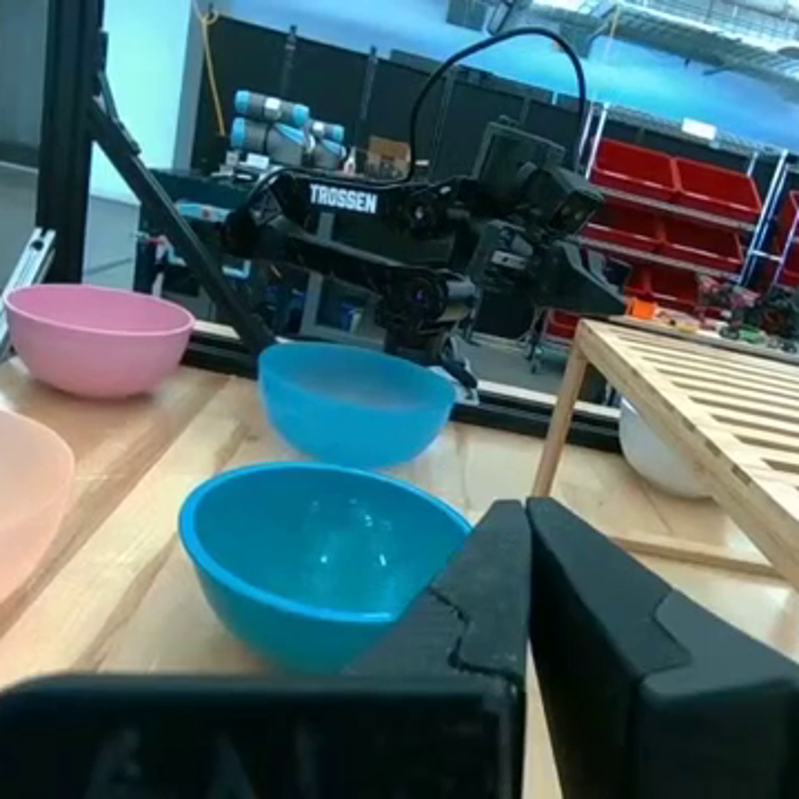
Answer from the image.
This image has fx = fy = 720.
With respect to the gripper tips, the lateral displacement of the light blue bowl at pixel (320,542) is 87 mm to the left.
In the end effector frame, the vertical misalignment between the approach axis and the light blue bowl at pixel (320,542) is 169 mm down.
Along the gripper's pointing direction, the light blue bowl at pixel (320,542) lies ahead of the fingertips by 270 mm.
